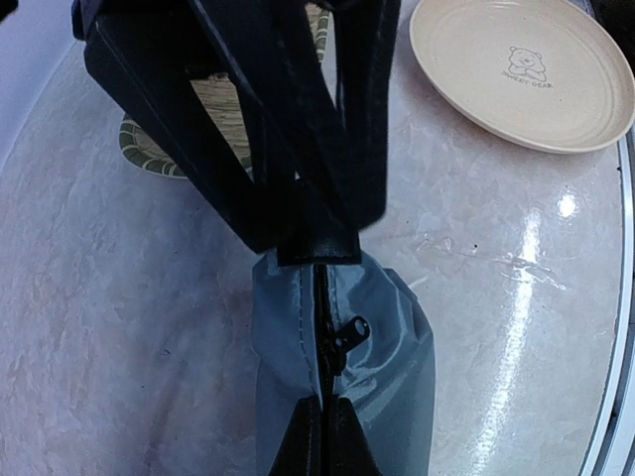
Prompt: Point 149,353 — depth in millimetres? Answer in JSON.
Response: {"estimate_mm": 230}

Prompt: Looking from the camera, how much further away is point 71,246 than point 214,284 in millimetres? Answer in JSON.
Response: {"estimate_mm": 42}

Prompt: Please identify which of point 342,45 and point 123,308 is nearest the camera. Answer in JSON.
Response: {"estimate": "point 342,45"}

